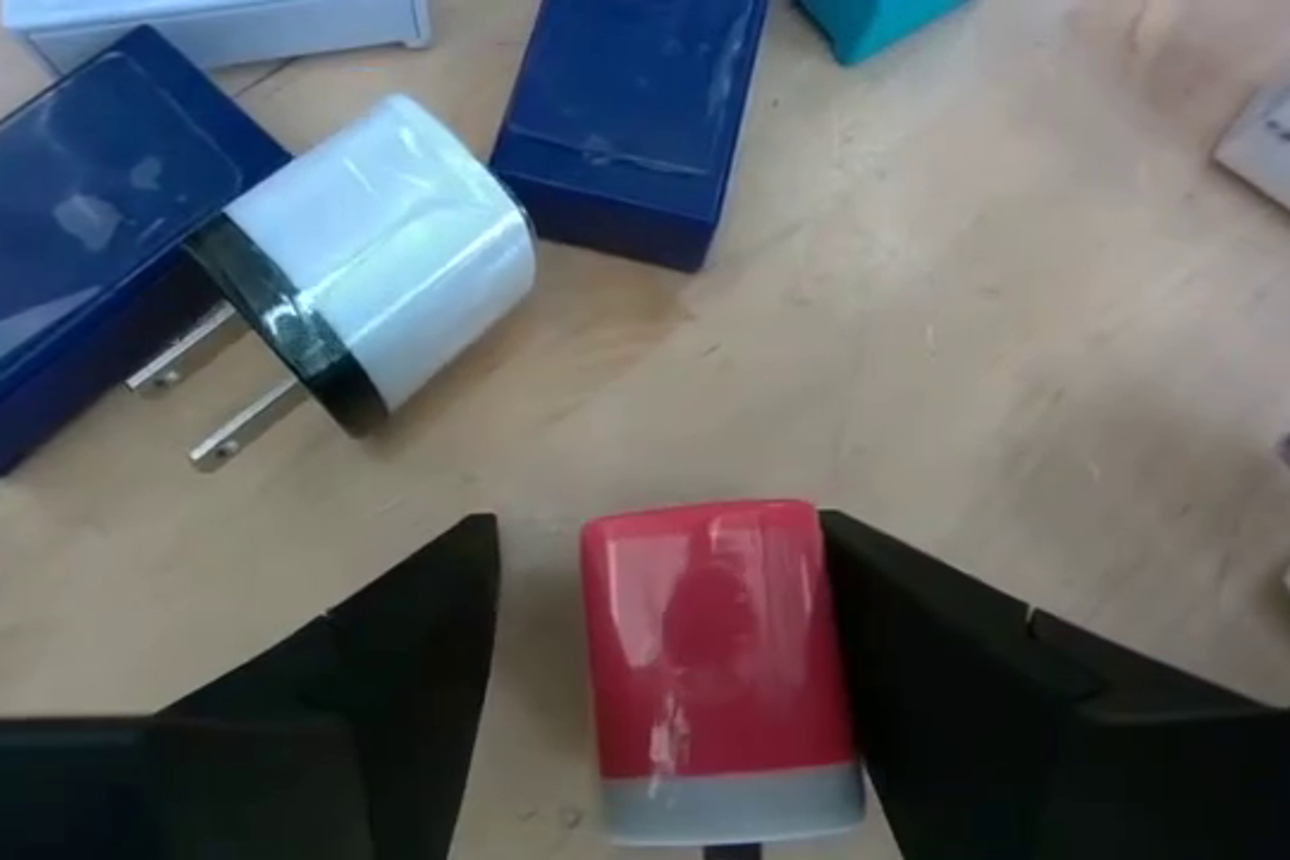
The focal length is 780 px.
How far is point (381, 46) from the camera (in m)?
0.133
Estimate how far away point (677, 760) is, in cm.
8.2
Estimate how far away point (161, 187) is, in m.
0.106
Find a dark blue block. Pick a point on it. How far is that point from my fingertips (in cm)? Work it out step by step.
Where the fingertips would meet: pixel (674, 557), depth ≈ 10.9 cm
Dark blue block: pixel (617, 134), depth ≈ 11.2 cm
Ahead = object depth − fingertip depth = 11.2 − 10.9 = 0.3 cm
Right of the fingertips ≈ -0.8 cm
Down from the fingertips ≈ -6.0 cm
Straight-line distance = √(ahead² + right² + down²) = √(0.3² + (-0.8)² + (-6.0)²) = 6.1 cm
